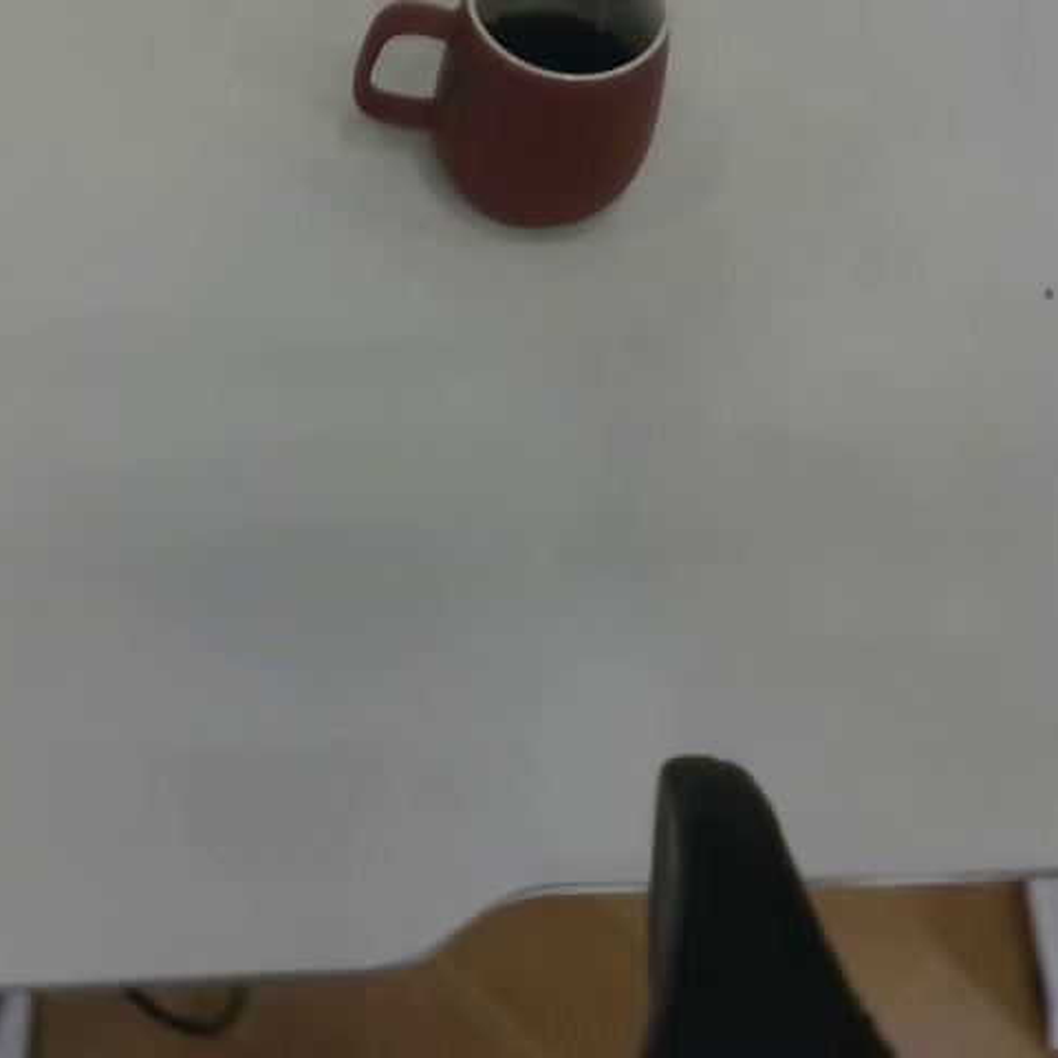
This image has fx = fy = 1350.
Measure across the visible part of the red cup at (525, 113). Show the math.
Actual span ~ 12.6 cm
Opposite edges: (364, 113), (657, 113)
Apparent span = 657 - 364 = 293 px
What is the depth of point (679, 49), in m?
0.618
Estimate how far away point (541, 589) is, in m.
0.509
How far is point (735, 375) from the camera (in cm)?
55.2
